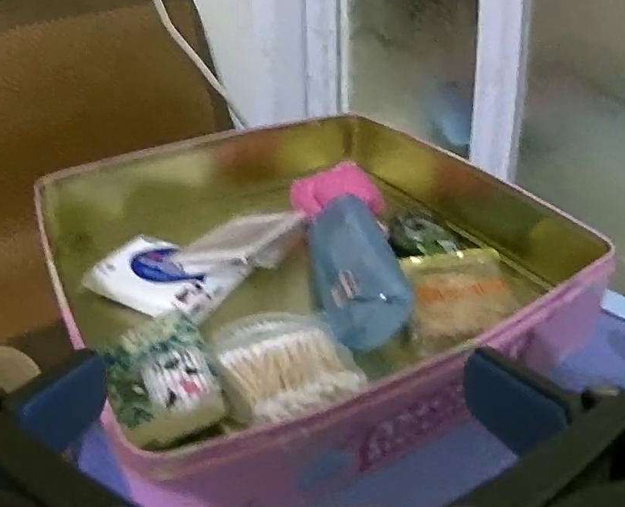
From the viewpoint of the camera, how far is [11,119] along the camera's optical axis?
0.387 metres

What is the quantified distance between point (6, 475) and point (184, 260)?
273 millimetres

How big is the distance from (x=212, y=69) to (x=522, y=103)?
285 millimetres

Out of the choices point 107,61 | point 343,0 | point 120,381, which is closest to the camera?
point 120,381

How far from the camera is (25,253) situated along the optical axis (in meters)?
0.420

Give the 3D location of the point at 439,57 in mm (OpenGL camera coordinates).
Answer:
(115, 175, -482)

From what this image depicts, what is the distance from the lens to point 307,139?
0.469 meters

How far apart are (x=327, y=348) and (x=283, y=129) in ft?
0.797

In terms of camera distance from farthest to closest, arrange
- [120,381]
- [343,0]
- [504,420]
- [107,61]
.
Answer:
1. [343,0]
2. [107,61]
3. [120,381]
4. [504,420]

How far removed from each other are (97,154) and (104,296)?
163 mm

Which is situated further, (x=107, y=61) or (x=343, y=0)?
(x=343, y=0)

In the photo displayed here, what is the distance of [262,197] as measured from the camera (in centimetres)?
46.1

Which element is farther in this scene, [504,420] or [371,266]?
[371,266]

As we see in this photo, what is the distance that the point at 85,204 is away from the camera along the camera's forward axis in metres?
0.393

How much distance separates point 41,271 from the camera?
41.5cm

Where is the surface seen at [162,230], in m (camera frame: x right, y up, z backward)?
(-0.113, 0.017, -0.417)

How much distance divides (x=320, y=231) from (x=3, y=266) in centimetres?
26.6

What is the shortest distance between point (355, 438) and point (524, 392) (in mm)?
120

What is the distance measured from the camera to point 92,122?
0.435 m

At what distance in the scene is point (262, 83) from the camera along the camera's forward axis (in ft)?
1.829

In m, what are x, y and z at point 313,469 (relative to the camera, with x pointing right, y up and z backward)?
(0.001, -0.085, -0.211)

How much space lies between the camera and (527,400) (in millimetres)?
105

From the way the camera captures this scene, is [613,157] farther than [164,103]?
No
